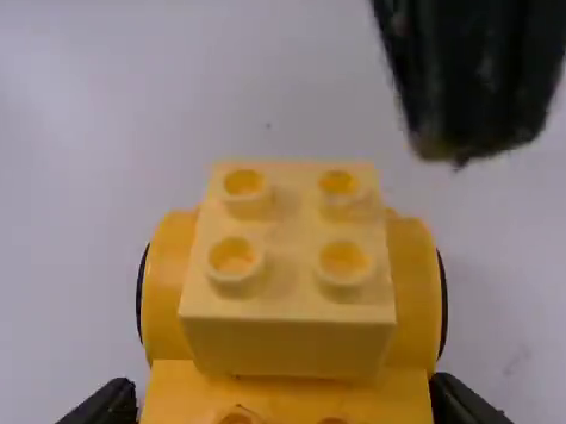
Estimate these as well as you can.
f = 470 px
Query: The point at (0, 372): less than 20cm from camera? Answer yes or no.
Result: Yes
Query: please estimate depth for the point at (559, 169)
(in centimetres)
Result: 14.7cm
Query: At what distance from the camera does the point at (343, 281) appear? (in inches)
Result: 2.7in
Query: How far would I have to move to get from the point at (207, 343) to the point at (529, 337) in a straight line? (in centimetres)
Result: 8.2cm
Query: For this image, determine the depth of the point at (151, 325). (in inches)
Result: 3.3in
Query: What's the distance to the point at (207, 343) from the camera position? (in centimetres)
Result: 7.3cm
